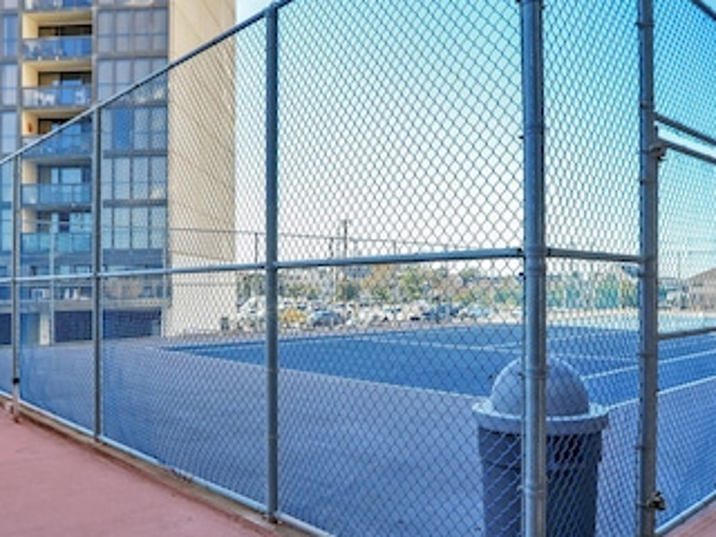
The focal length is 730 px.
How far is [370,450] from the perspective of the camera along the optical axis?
6.81 m

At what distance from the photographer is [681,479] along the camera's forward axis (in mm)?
5433

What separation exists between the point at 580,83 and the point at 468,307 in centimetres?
148

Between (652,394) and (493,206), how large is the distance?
146cm

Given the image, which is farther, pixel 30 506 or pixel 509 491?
pixel 30 506

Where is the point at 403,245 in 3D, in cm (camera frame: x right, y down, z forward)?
(28, -14, 443)

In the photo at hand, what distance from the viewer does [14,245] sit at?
8220 mm

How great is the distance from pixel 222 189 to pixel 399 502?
18.3ft

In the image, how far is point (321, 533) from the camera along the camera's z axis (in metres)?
4.25

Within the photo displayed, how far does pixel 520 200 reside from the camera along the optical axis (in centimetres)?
314

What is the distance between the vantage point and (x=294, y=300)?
17.0 ft

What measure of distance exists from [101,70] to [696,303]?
36.0 metres

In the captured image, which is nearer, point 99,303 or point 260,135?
point 260,135

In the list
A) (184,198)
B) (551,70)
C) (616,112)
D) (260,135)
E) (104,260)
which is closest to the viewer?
(551,70)

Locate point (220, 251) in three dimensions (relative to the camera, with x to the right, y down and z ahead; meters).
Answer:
(-2.02, -0.24, 10.59)

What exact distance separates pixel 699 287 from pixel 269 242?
3084 millimetres

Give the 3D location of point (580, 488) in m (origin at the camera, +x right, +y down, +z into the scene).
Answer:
(1.06, 1.05, 3.46)

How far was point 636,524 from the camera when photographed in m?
4.00

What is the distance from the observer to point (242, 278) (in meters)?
7.22

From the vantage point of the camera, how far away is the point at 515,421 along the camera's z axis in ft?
10.8

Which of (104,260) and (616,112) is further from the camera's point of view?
(104,260)

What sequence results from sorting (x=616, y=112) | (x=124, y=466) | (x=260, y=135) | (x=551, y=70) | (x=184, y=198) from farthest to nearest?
1. (x=184, y=198)
2. (x=124, y=466)
3. (x=260, y=135)
4. (x=616, y=112)
5. (x=551, y=70)

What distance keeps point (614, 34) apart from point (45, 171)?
36435mm
